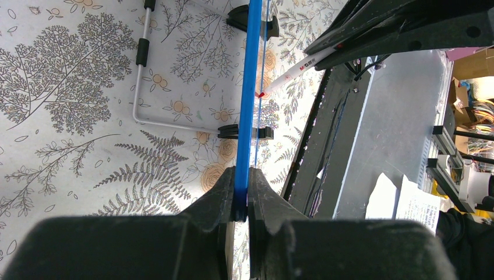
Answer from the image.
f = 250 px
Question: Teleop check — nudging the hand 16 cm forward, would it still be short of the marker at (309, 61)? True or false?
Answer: false

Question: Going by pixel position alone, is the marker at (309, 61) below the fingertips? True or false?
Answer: false

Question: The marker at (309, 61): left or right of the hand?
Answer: right

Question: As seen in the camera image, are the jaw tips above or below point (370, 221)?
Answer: above

